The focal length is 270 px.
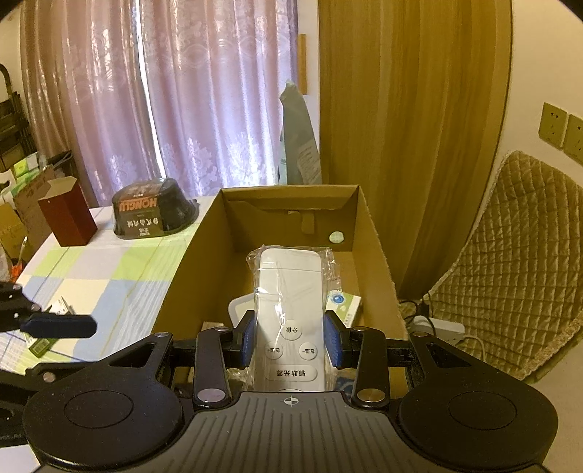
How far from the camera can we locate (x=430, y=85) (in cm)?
46.2

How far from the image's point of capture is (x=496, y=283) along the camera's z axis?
50.8cm

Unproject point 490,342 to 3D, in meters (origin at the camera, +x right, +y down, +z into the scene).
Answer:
(0.481, 0.217, 0.500)

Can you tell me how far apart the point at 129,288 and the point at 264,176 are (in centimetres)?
117.6

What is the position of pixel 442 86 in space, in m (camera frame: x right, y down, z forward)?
(0.342, -0.374, 0.459)

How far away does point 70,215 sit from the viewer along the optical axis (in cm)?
46.0

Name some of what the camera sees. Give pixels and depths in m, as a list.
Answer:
- cardboard box (379,262): 0.272 m
- tablecloth (109,277): 0.435 m
- red box (67,215): 0.457 m
- white remote (290,309): 0.142 m
- dark bowl (155,214): 0.500 m

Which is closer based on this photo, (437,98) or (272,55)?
(437,98)

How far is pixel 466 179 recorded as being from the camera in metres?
0.611

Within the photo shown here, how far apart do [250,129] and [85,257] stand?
1.071m

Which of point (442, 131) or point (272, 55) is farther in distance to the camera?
point (272, 55)

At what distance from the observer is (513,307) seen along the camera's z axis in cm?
43.6

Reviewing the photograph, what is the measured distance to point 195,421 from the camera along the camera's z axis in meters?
0.046

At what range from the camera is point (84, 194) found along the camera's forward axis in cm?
145.1

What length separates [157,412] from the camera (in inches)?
1.78

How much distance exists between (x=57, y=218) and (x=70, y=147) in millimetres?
1331

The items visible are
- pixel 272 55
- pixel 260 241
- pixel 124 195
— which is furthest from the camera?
pixel 272 55

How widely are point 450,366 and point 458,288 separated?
0.729m
